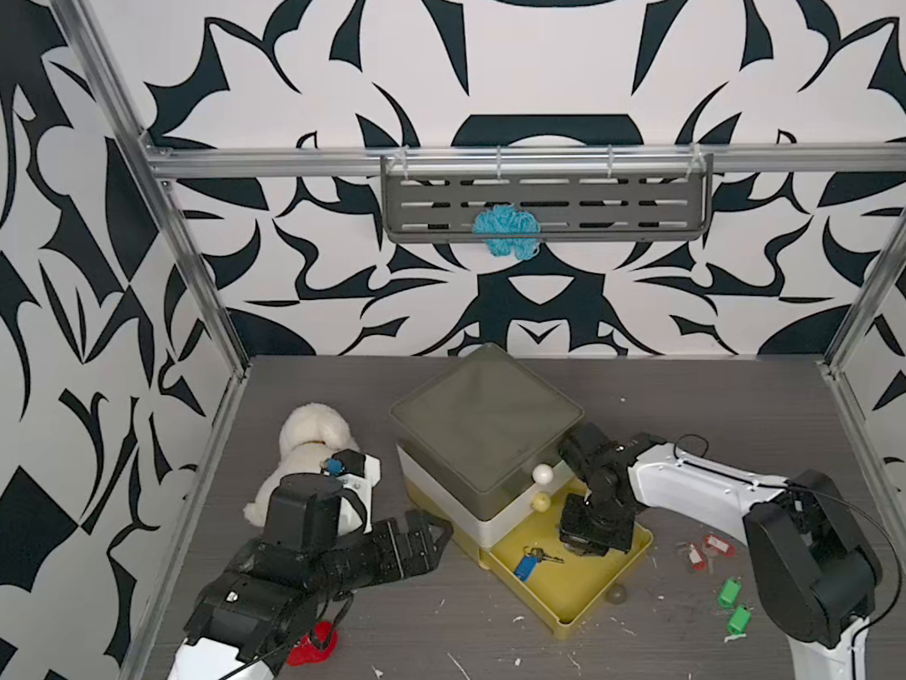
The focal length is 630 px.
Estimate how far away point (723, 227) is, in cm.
105.6
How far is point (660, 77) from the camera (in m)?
0.868
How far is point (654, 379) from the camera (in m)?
1.268
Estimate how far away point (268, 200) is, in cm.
101.1
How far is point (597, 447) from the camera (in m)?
0.804
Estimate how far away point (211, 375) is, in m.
1.253
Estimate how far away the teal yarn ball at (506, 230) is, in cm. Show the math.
Edge pixels: (470, 230), (543, 230)
Real size ≈ 10.7 cm
Size in the image = 543 - 470 = 73 px
Distance from the camera = focal length × real size / size in the image = 630 × 10.7 / 73 = 92.3 cm
